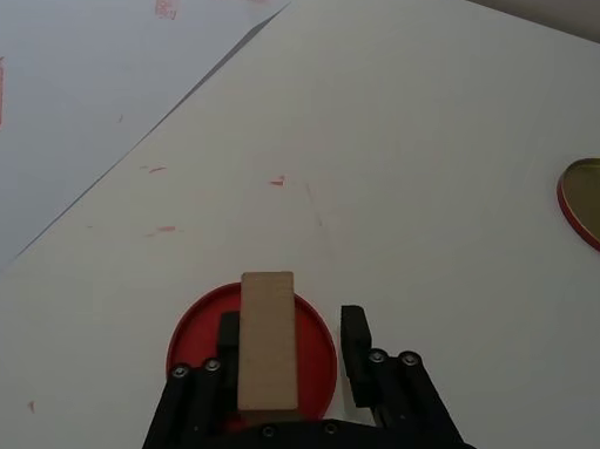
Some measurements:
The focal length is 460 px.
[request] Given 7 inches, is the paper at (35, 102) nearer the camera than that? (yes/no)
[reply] no
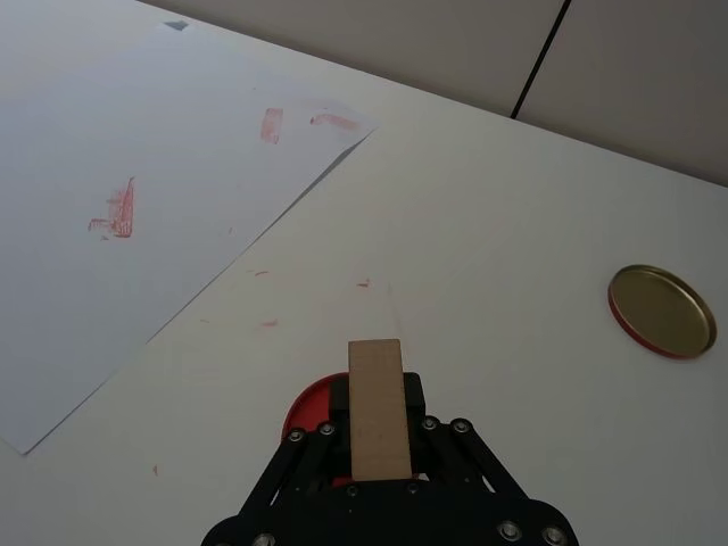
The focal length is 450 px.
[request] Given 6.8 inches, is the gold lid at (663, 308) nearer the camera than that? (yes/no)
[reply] no
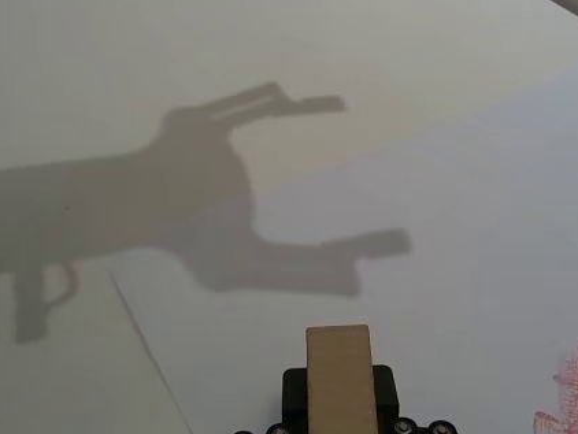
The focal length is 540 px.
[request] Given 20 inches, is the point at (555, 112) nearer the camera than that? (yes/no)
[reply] yes
